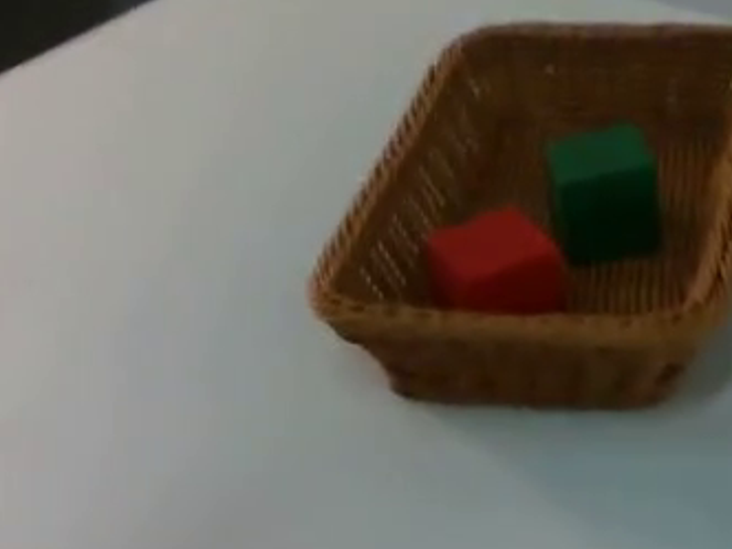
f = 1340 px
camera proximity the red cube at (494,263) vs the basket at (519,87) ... red cube
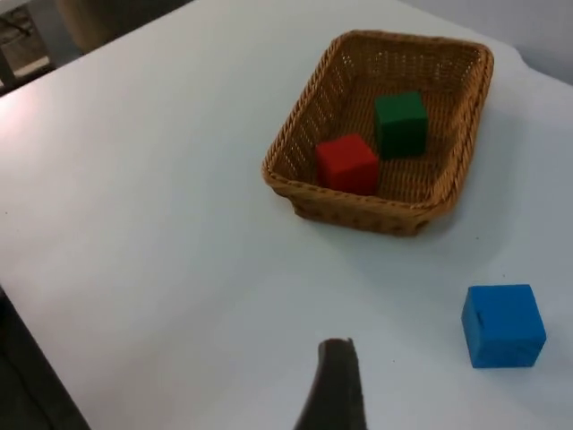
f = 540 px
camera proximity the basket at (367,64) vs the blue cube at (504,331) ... blue cube
